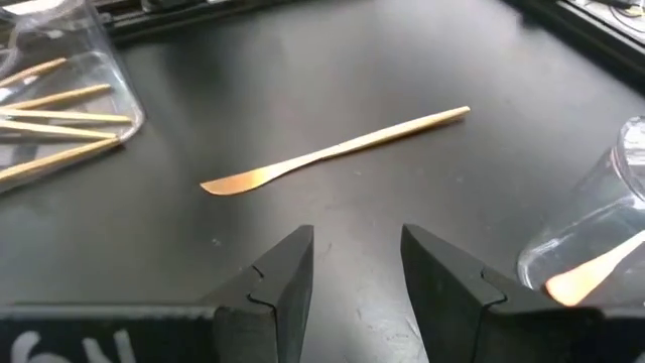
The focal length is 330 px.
Still short of the gold knife after the jaws advance 6.4 centimetres straight ahead? (yes/no)
yes
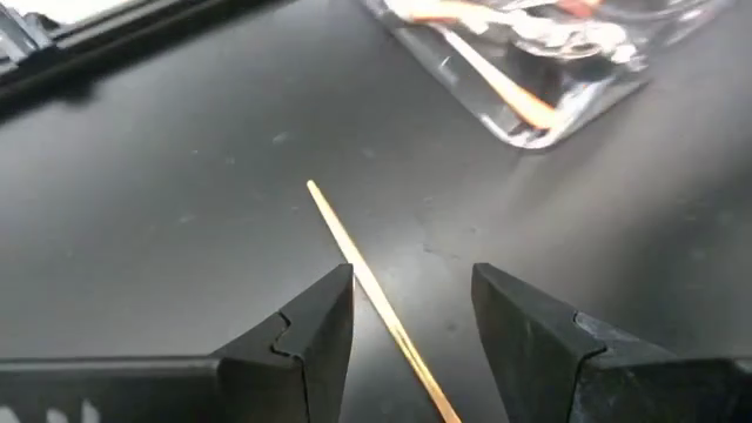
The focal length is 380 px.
Still short of the thin gold knife at 364,282 after the jaws advance 10 centimetres straight ahead? (yes/no)
no
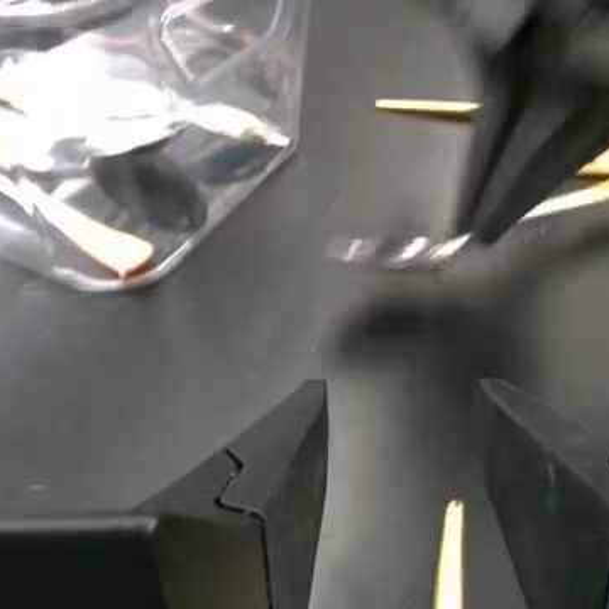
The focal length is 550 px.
Still short of the thin copper stick at 450,554 after the jaws advance 5 centimetres straight ahead? (yes/no)
no
